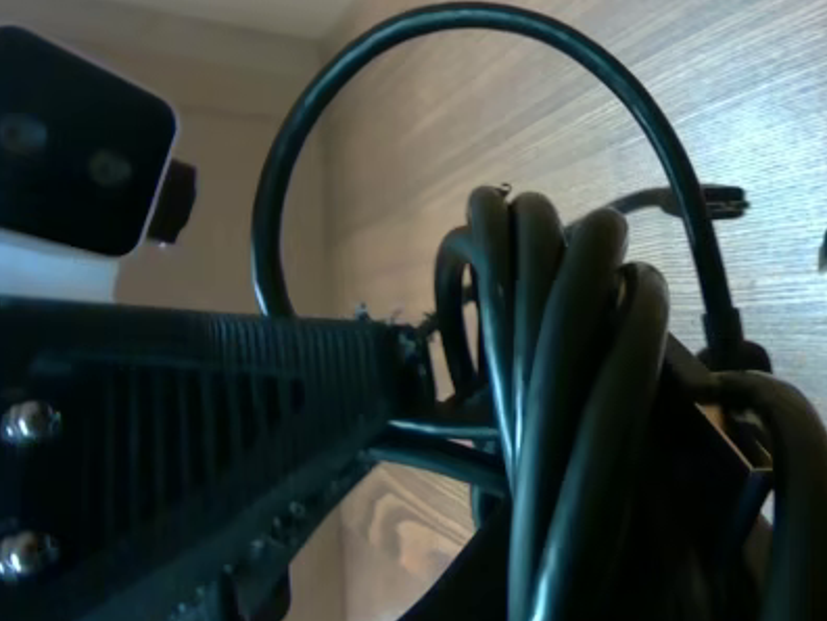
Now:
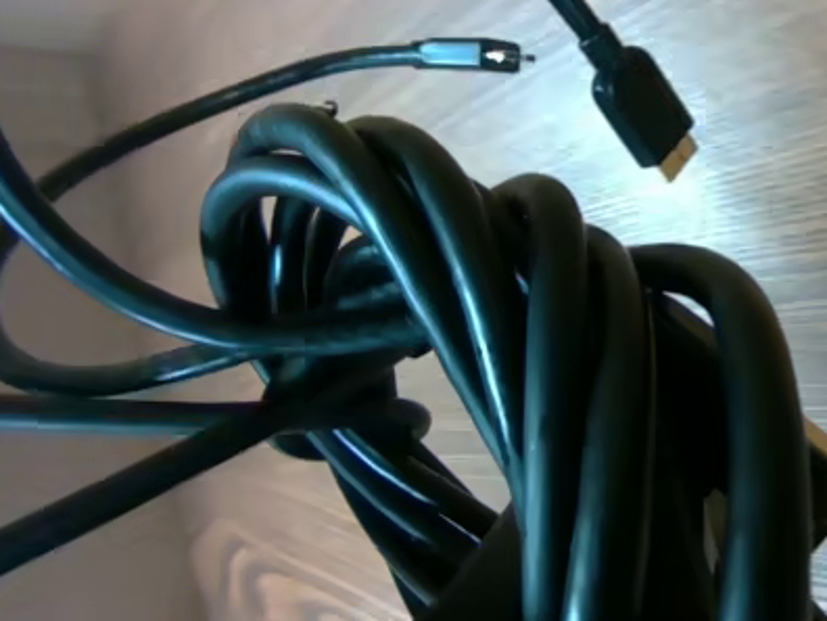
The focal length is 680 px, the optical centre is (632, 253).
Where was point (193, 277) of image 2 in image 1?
[385, 244]
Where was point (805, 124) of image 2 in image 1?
out of view
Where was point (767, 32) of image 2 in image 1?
out of view
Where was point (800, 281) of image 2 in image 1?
out of view
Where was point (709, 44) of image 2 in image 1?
out of view
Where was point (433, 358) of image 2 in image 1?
hidden
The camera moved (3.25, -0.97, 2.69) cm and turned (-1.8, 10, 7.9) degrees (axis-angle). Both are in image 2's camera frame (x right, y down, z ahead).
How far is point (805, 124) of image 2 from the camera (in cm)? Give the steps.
Same point in image 1: out of view, so can't triangulate
Estimated depth ~ 23.8 cm
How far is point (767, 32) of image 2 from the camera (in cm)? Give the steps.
Same point in image 1: out of view, so can't triangulate
Estimated depth ~ 24.3 cm
